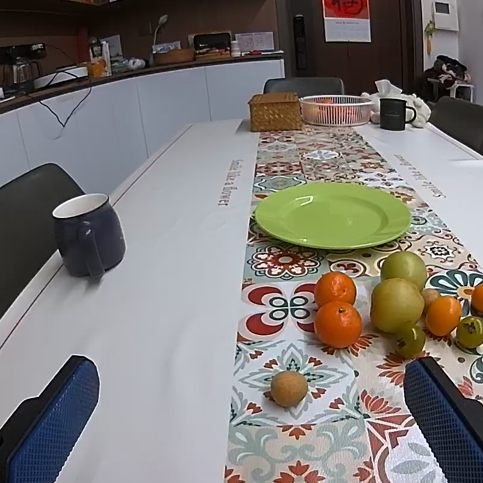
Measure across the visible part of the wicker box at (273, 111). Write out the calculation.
True size ≈ 15.3 cm
Edge pixels: (249, 113), (299, 110)
Apparent size = √((299 - 249)² + (113 - 110)²) = 50 px
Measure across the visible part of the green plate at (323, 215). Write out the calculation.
True size ≈ 21.7 cm
Edge pixels: (254, 216), (410, 216)
Apparent size = 410 - 254 = 156 px
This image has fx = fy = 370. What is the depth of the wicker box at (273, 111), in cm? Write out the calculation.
Depth = focal length × true size / apparent size = 370 × 15.3 / 50 = 113.2 cm
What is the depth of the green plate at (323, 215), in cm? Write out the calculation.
Depth = focal length × true size / apparent size = 370 × 21.7 / 156 = 51.5 cm
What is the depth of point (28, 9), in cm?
134.2
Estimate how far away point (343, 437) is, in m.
0.23
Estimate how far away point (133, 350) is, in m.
0.33
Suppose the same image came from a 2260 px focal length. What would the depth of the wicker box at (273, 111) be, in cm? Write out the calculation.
Depth = focal length × true size / apparent size = 2260 × 15.3 / 50 = 691.6 cm
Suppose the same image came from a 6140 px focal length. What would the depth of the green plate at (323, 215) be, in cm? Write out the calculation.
Depth = focal length × true size / apparent size = 6140 × 21.7 / 156 = 854.1 cm
